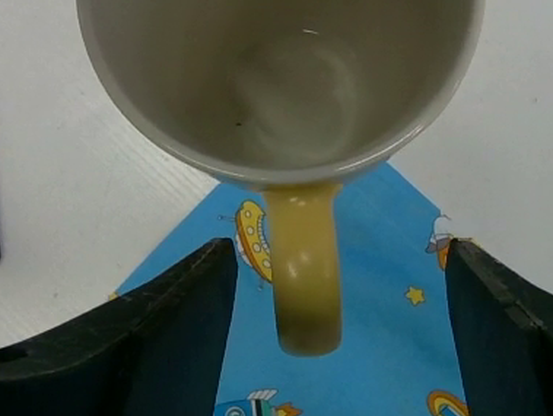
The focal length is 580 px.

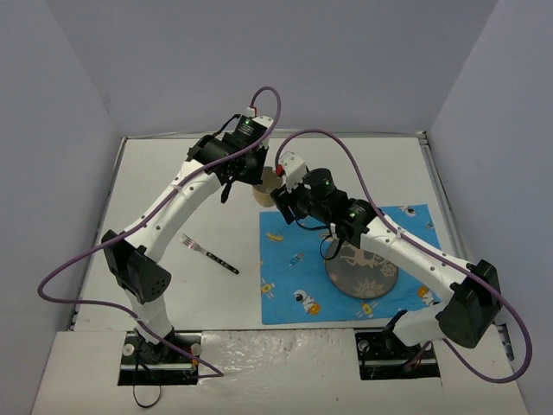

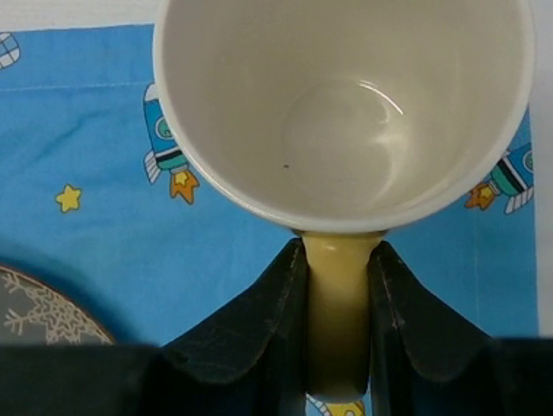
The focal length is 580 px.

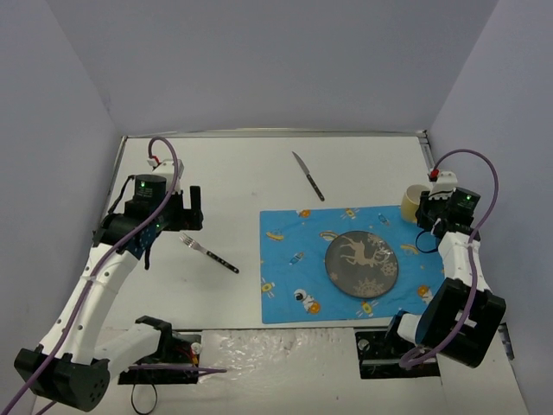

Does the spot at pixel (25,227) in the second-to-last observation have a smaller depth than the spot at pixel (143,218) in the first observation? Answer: Yes.
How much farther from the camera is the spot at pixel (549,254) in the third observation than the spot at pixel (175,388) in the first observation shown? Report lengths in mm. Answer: 148 millimeters.
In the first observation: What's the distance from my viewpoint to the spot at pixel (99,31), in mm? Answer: 114 millimeters.
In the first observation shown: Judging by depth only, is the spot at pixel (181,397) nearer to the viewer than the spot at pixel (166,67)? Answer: Yes.
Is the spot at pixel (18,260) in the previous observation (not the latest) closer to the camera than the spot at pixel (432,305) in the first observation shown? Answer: Yes.
